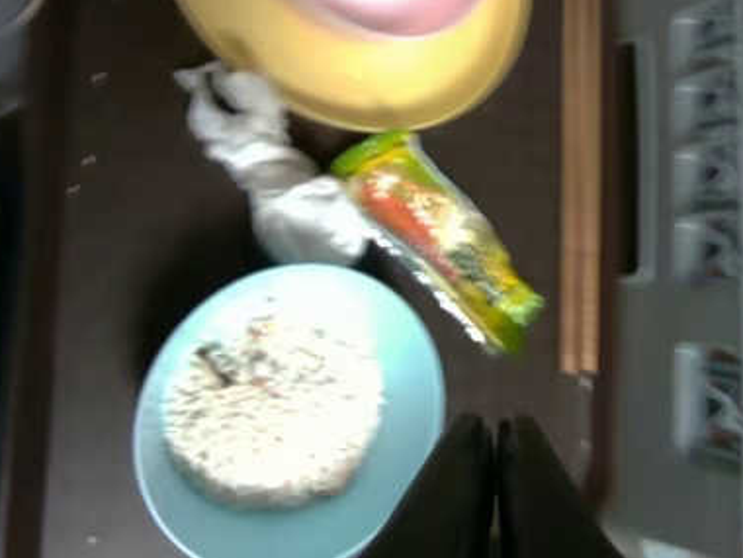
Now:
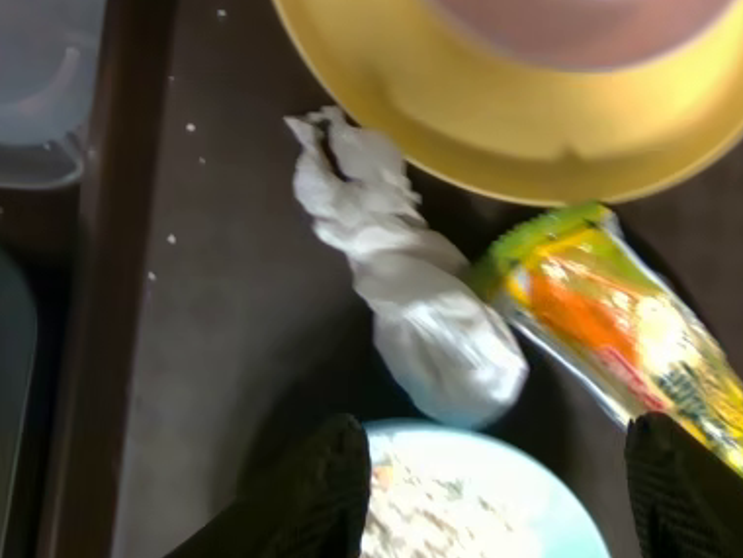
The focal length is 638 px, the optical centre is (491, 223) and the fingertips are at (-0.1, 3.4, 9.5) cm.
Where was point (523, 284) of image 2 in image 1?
[358, 187]
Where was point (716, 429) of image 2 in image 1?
[489, 287]
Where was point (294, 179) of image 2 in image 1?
[188, 114]
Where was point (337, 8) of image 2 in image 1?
out of view
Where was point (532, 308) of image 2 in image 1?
[364, 204]
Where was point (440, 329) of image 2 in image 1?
[306, 212]
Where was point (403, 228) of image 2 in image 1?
[278, 144]
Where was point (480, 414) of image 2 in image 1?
[338, 262]
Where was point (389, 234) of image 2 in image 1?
[268, 148]
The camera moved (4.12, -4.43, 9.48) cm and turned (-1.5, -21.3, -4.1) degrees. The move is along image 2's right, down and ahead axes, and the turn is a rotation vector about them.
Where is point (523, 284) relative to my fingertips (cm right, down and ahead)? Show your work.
Same point in image 1: (358, 187)
Lens distortion: small
Without the rotation = (358, 187) rotated by (1.5, 21.3, 4.1) degrees = (601, 170)
Shift in y = 170 - 284 = -114 px
Pixels from centre = 170 - 223 = -53 px
Depth = (focal length * move down - pixels from centre * move ahead) / shift = (638 * (-4.43) - (-53) * 9.48) / (-114) = (-2826.34 - (-502.44)) / (-114) = -2323.9 / (-114) = 20.4 cm
Right of the camera = (x - centre x) * depth / focal length = (523 - 491) * 20.4 / 638 = 1.0 cm
Down from the camera = (y - centre y) * depth / focal length = (284 - 223) * 20.4 / 638 = 2.0 cm
Offset = (right, down, depth) - fingertips = (1.0, 2.0, 20.4) - (-0.1, 3.4, 9.5) = (1.1, -1.4, 10.9) cm
Between the fingers? no
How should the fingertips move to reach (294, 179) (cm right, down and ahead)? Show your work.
Same point in image 1: (188, 114)
Lens distortion: small
Without the rotation = (188, 114) rotated by (1.5, 21.3, 4.1) degrees = (452, 96)
Shift in x = 452 - 294 = 158 px
Pixels from centre = 452 - 491 = -39 px
Depth = (focal length * move right - pixels from centre * move ahead) / shift = (638 * 4.12 - (-39) * 9.48) / 158 = (2628.56 - (-369.72)) / 158 = 2998.28 / 158 = 19.0 cm
Right of the camera = (x - centre x) * depth / focal length = (294 - 491) * 19.0 / 638 = -5.9 cm
Down from the camera = (y - centre y) * depth / focal length = (179 - 223) * 19.0 / 638 = -1.3 cm
Offset = (right, down, depth) - fingertips = (-5.9, -1.3, 19.0) - (-0.1, 3.4, 9.5) = (-5.8, -4.7, 9.5) cm
Between the fingers? no
